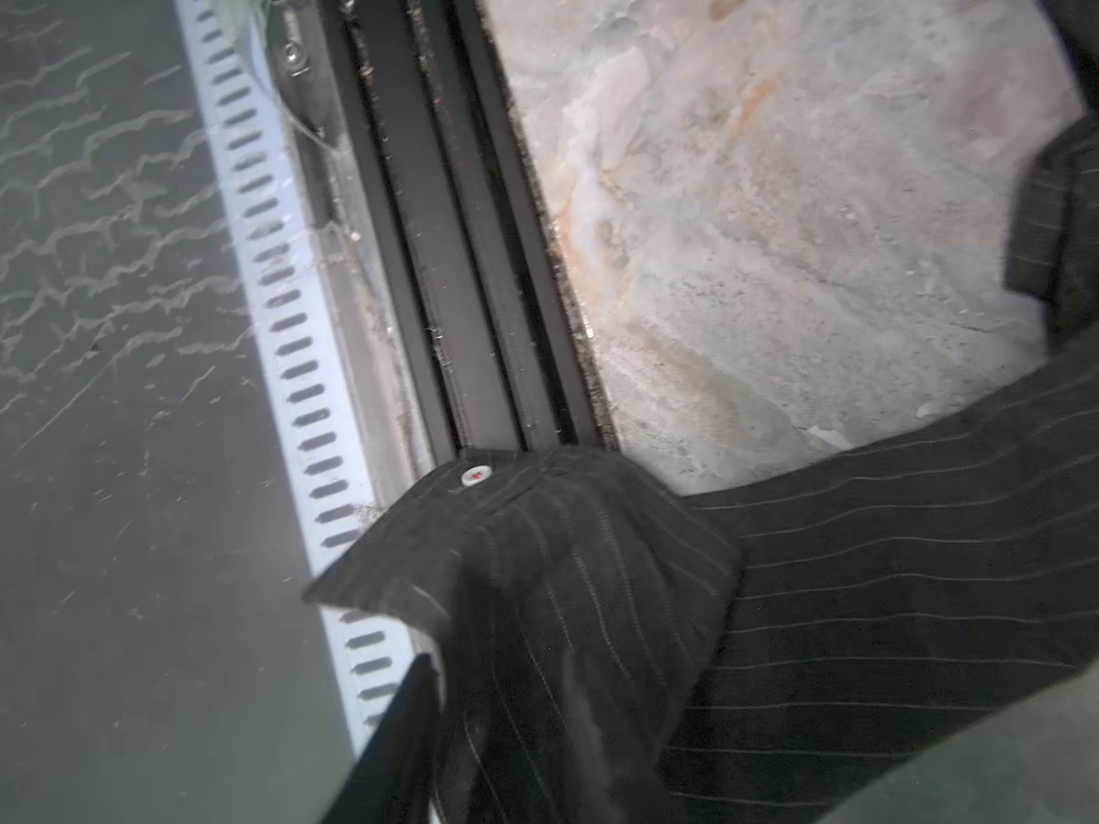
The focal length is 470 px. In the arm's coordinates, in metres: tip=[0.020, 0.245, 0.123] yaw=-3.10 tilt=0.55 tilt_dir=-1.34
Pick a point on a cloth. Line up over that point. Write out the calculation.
Cloth: pixel (899, 586)
Spot straight below the gripper: (517, 552)
Error right in the picture ≈ 0.130 m
Error up in the picture ≈ 0.001 m
Picture right, in the arm's axes = (cos(yaw), sin(yaw)) = (cos(-3.10), sin(-3.10)) = (-0.999, -0.042)
Picture up, in the arm's axes = (-sin(yaw), cos(yaw)) = (0.042, -0.999)
Move = error right × picture right + error up × picture up = 0.130 × (-0.999, -0.042) + 0.001 × (0.042, -0.999) = (-0.130, -0.006) m
New position = tip + move = (0.020, 0.245) + (-0.130, -0.006) = (-0.110, 0.239) m
Distance to move = √((-0.130)² + (-0.006)²) = 0.130 m
Lined up before moving (within 0.02 m)? 0.130 ≥ 0.02, so no
